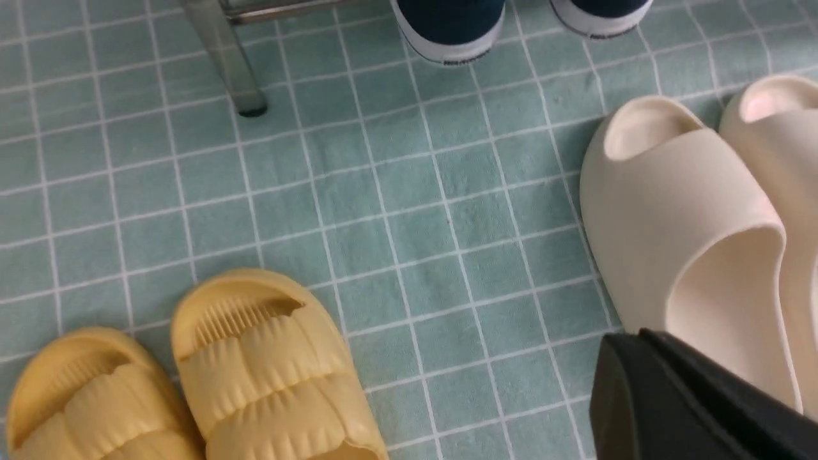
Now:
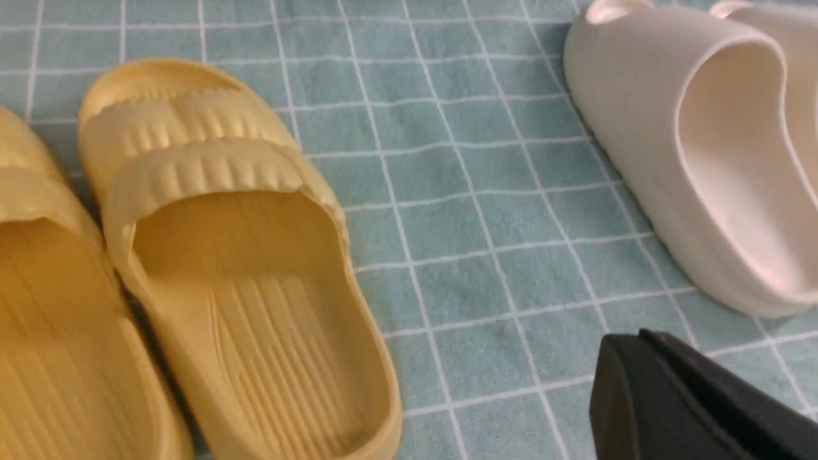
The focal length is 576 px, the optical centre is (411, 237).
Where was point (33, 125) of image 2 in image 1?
[137, 334]
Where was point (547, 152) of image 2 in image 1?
[557, 298]
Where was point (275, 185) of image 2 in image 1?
[325, 449]
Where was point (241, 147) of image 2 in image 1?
[298, 411]
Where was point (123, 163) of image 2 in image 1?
[215, 424]
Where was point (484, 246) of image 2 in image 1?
[496, 415]
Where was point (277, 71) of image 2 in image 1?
[318, 242]
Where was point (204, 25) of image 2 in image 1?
[252, 196]
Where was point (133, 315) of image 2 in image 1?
out of view
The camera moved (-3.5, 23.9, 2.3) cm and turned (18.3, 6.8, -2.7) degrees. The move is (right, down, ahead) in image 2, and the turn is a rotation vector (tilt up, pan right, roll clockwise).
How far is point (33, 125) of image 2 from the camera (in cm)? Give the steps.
Match in image 1: (137, 334)
Lens distortion: small
With the camera's turn undone = (137, 334) rotated by (-18.3, -6.8, 2.7) degrees = (-2, 539)
Disparity in y = 539 - 125 = 414 px
Pixels from centre = 539 - 237 = 302 px
Depth = (focal length * move down - pixels from centre * move ahead) / disparity = (576 * 23.9 - 302 * 2.3) / 414 = (13766.4 - 694.6) / 414 = 13071.8 / 414 = 31.6 cm
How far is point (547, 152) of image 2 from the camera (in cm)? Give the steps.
Match in image 1: (557, 298)
Lens distortion: small
With the camera's turn undone = (557, 298) rotated by (-18.3, -6.8, 2.7) degrees = (488, 500)
Disparity in y = 500 - 152 = 348 px
Pixels from centre = 500 - 237 = 263 px
Depth = (focal length * move down - pixels from centre * move ahead) / disparity = (576 * 23.9 - 263 * 2.3) / 348 = (13766.4 - 604.9) / 348 = 13161.5 / 348 = 37.8 cm
